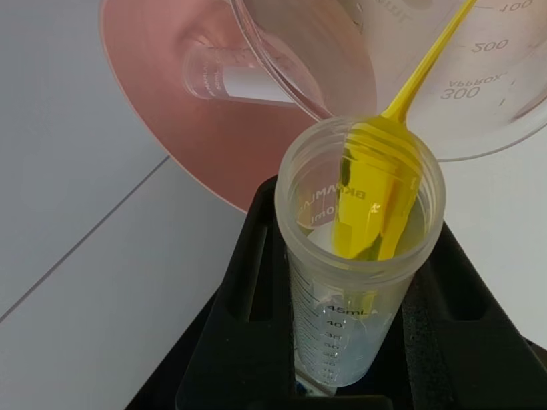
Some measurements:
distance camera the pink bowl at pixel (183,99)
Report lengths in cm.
27.0 centimeters
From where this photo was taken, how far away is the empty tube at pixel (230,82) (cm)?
22.7 centimeters
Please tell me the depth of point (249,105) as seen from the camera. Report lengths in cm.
28.0 centimeters
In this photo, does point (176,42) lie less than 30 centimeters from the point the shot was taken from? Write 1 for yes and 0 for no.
1
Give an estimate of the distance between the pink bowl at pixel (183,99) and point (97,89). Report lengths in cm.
8.9 centimeters
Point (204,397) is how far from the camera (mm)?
65 millimeters
